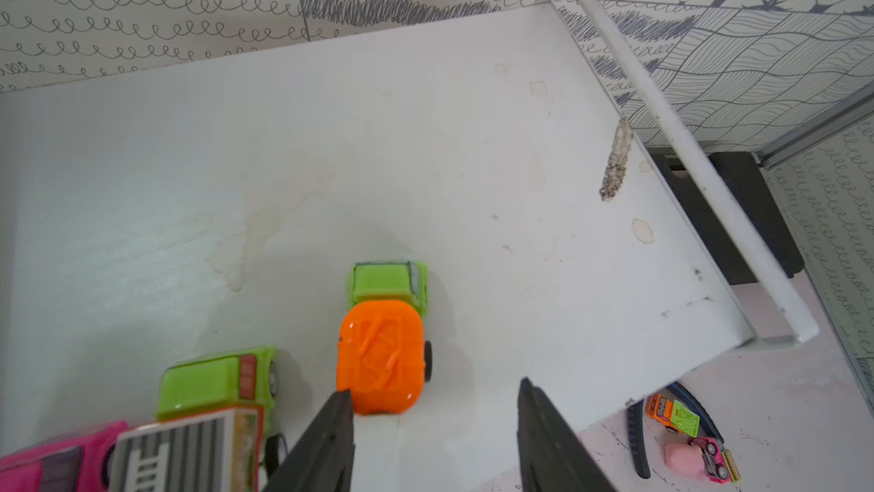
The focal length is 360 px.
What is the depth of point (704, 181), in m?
0.152
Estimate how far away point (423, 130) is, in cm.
17.3
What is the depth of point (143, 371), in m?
0.120
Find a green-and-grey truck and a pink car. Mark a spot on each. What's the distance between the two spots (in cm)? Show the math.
Green-and-grey truck: at (217, 383), depth ≈ 9.8 cm
Pink car: at (30, 477), depth ≈ 8.6 cm
Offset across the image ≈ 4.2 cm
Depth offset = 9.8 - 8.6 = 1.2 cm
Total distance = √(offset across the image² + depth offset²) = √(4.2² + 1.2²) = 4.4 cm
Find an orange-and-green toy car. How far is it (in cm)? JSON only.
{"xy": [384, 339], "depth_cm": 10.2}
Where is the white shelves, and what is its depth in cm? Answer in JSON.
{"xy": [430, 147], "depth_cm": 16.9}
